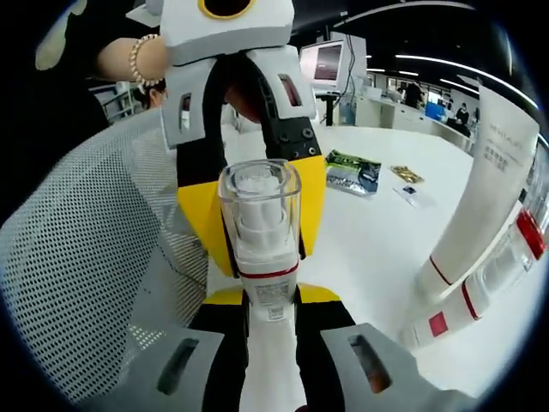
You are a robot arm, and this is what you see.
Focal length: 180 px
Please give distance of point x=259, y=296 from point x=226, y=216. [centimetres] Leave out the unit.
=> 4.7
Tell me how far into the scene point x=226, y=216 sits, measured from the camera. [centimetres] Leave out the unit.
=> 7.0
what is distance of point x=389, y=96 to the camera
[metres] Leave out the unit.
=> 2.913
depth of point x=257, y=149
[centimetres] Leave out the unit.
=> 43.3
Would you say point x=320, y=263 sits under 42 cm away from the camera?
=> Yes
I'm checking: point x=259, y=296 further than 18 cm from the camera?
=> No
